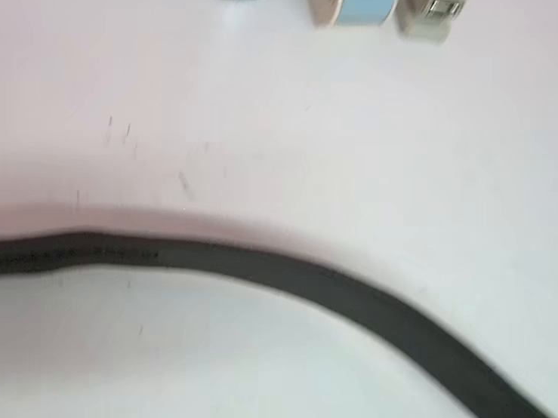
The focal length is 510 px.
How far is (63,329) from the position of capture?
0.750ft

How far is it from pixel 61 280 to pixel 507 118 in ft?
0.965

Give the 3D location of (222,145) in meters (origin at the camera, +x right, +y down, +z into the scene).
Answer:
(-0.035, -0.035, 0.296)

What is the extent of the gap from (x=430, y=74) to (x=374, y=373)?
19.4cm

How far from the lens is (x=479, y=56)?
384 millimetres

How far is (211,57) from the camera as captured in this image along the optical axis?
32.0 centimetres

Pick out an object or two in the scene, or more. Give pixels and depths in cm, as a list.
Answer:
- belt [65, 249]: 23.6 cm

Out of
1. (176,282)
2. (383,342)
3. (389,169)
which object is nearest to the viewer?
(176,282)

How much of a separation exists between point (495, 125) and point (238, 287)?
0.663 ft

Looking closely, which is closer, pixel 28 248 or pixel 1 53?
pixel 28 248

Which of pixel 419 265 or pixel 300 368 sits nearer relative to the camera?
pixel 300 368

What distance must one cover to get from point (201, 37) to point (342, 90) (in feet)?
0.313

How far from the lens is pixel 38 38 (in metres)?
0.289

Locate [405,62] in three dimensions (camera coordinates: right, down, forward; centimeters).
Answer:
(7.9, -9.2, 36.4)

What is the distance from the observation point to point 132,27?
1.024ft

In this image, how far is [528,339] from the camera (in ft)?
0.989

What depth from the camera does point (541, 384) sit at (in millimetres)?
293

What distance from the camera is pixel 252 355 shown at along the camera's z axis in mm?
252
